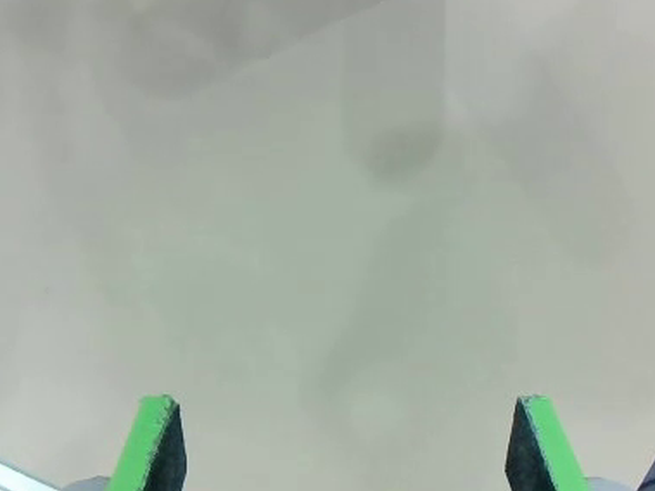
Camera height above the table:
13.3 inches
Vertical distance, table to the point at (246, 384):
0.0 inches
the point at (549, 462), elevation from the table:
9.4 inches
